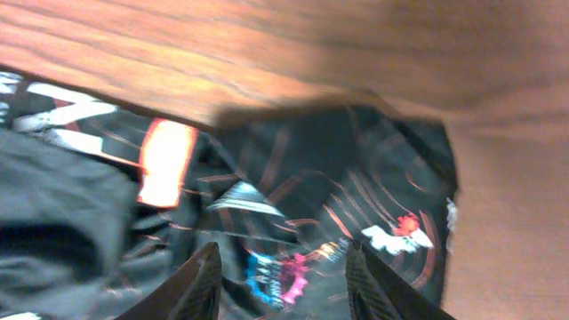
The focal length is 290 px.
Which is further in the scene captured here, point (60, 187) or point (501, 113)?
point (501, 113)

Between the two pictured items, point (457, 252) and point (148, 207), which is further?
point (457, 252)

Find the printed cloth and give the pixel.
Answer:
(293, 179)

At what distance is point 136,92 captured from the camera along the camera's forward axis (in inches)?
7.66

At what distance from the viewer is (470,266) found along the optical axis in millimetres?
215

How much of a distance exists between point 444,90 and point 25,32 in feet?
0.932

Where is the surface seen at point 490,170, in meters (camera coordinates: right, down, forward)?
(0.151, 0.008, 0.207)

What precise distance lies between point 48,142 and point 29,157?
0.014 metres

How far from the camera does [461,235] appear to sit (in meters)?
0.212

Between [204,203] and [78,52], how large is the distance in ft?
0.430

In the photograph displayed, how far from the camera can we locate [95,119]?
0.182 meters

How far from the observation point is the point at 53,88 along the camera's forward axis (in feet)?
0.613

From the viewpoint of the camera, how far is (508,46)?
0.644ft

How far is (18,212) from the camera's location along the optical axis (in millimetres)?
184

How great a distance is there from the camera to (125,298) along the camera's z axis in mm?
197

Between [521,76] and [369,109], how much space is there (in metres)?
0.110

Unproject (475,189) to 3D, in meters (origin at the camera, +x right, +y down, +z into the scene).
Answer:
(0.141, 0.023, 0.208)
